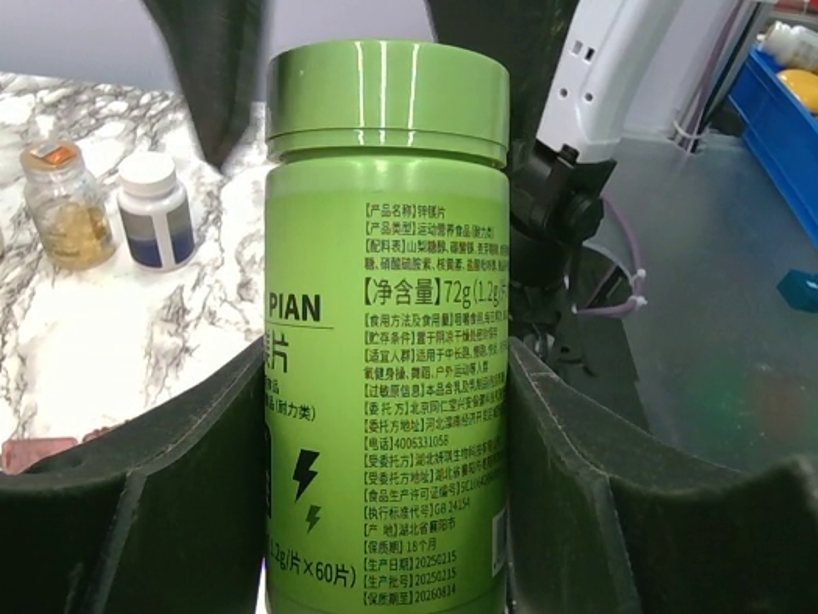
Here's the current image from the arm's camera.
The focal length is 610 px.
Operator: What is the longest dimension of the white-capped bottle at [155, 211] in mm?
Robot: About 93 millimetres.
